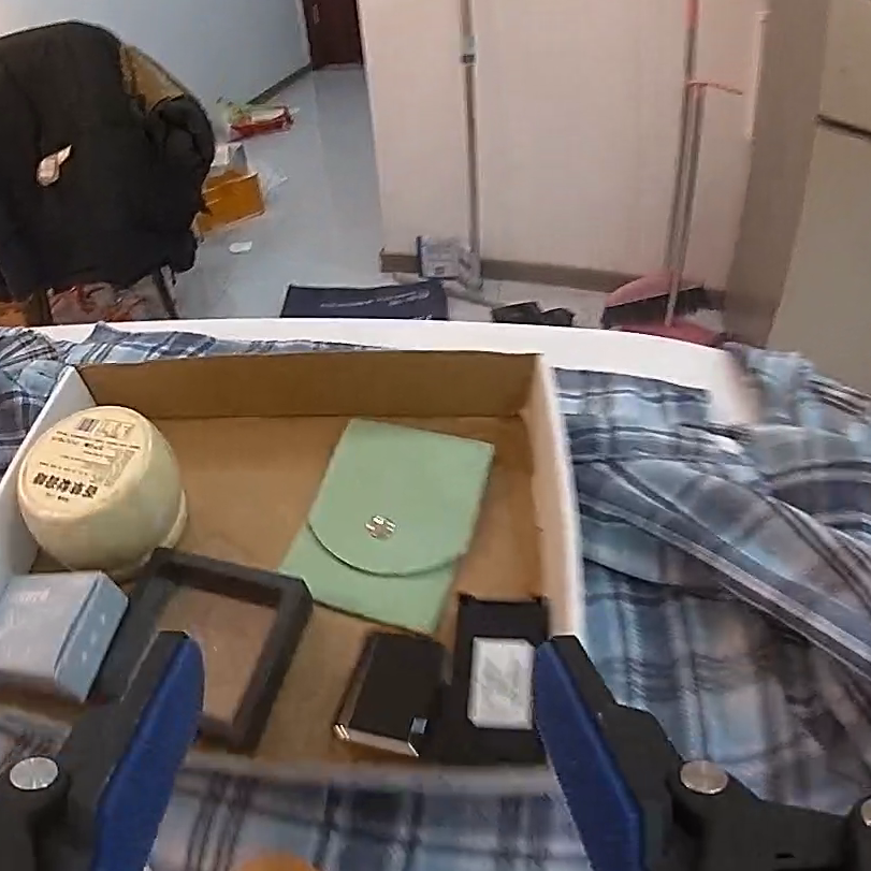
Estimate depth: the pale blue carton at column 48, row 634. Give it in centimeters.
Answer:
Depth: 22.1 centimeters.
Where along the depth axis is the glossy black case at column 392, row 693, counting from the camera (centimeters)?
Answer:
Close to 20.4 centimeters.
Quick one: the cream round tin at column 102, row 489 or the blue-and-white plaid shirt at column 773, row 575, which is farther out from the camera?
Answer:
The cream round tin lies farther out.
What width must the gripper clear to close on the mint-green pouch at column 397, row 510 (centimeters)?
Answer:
roughly 7.1 centimeters
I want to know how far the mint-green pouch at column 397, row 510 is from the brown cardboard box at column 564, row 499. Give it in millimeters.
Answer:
Somewhere around 77 millimeters.
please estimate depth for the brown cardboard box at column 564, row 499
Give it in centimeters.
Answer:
Depth: 23.1 centimeters.
